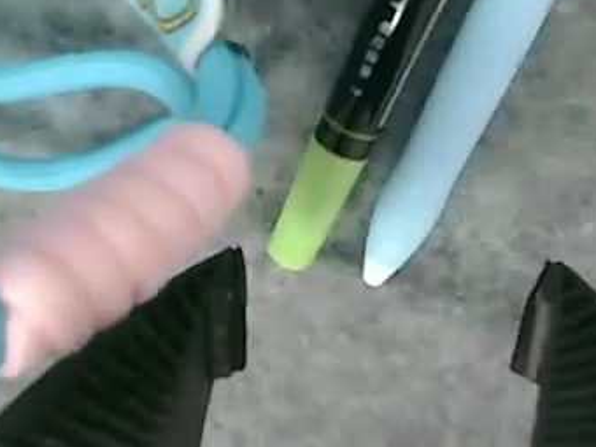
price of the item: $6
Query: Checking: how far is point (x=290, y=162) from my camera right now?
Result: 14.2 centimetres
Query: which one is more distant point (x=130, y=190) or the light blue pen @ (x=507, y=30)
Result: the light blue pen @ (x=507, y=30)
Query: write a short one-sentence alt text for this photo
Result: an open black gripper hovers over a mottled grey surface with a few colourful items on it.
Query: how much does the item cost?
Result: 6 dollars
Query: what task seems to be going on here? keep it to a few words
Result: gripper reaching to pick something up
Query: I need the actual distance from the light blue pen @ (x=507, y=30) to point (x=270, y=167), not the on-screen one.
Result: 4.8 centimetres
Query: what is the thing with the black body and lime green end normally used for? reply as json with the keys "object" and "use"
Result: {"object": "marker or pen", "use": "writing or marking"}
